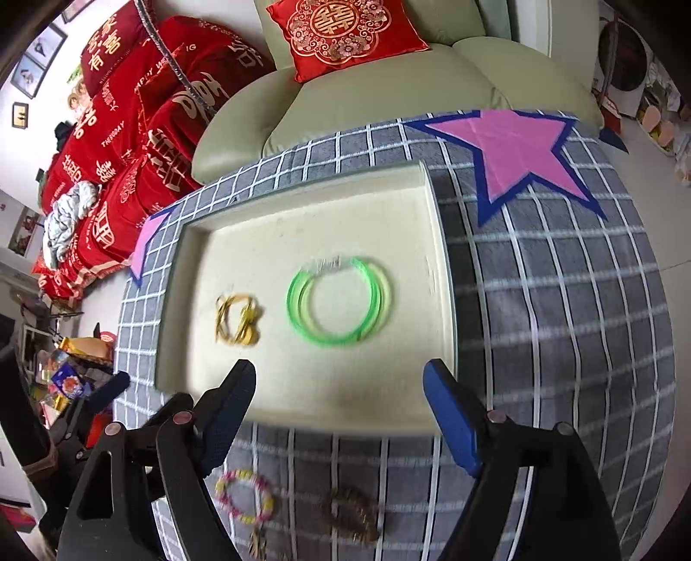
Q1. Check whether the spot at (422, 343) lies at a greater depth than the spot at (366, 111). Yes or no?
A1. No.

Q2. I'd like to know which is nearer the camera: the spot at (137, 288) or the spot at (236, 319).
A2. The spot at (236, 319) is in front.

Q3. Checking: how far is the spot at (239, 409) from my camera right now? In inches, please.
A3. I'd say 4 inches.

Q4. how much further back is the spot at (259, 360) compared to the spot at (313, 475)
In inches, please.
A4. Just about 2 inches.

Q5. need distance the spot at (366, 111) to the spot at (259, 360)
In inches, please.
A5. Just about 19 inches.

